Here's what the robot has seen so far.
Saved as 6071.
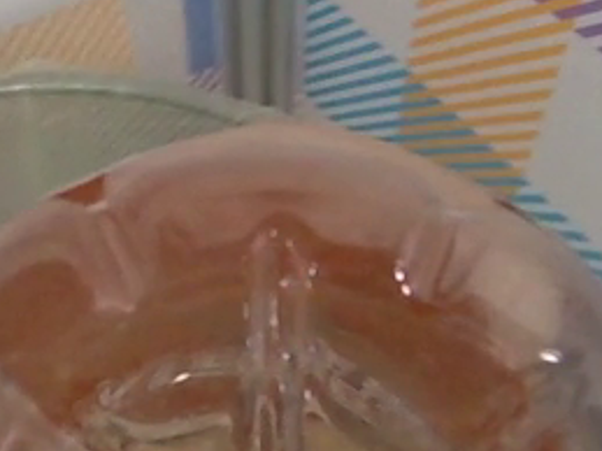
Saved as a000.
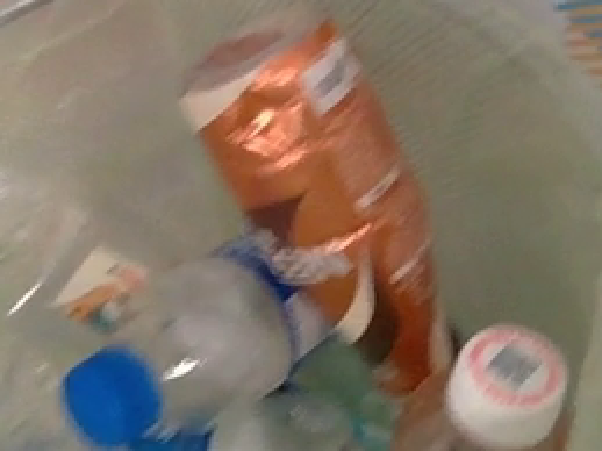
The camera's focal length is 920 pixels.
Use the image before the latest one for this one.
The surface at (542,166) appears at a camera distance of 42 centimeters.
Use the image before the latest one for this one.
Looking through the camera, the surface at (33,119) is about 30 centimeters away.
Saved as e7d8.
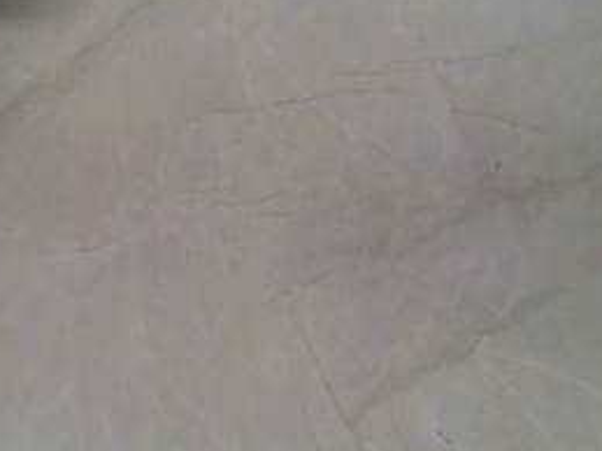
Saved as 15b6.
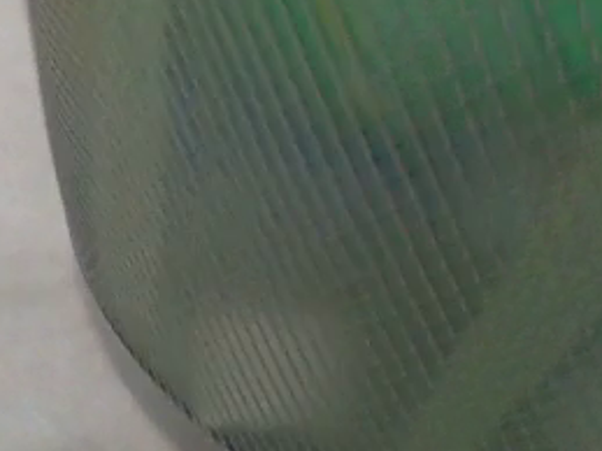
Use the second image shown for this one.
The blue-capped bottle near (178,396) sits 31 centimeters from the camera.
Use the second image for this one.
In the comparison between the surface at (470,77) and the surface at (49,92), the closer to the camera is the surface at (470,77).
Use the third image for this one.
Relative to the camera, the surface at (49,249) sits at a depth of 31 centimeters.
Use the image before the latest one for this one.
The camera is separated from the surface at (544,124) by 24 centimeters.
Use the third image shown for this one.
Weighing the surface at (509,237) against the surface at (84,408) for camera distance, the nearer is the surface at (509,237).
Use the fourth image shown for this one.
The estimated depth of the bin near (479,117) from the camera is 10 centimeters.
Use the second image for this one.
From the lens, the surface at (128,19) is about 32 centimeters away.
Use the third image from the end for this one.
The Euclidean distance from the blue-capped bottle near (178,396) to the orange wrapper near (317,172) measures 10 centimeters.
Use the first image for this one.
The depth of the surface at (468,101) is 45 centimeters.
